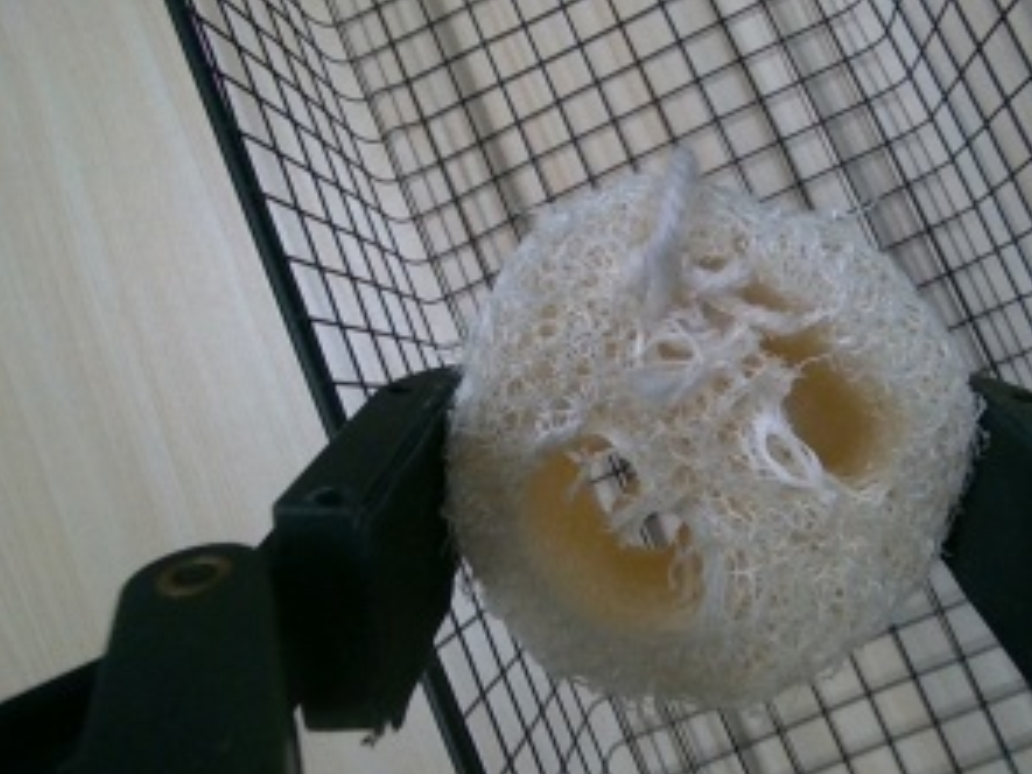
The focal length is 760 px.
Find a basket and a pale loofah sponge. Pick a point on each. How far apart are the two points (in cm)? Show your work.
Basket: at (442, 82), depth: about 22.2 cm
Pale loofah sponge: at (715, 415), depth: about 7.1 cm
Difference across the image: about 10.6 cm
Depth difference = 22.2 - 7.1 = 15.1 cm
Total distance = sqrt(difference across the image^2 + depth difference^2) = sqrt(10.6^2 + 15.1^2) = 18.4 cm
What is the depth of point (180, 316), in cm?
23.0
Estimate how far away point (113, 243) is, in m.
0.234
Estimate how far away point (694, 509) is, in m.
0.072
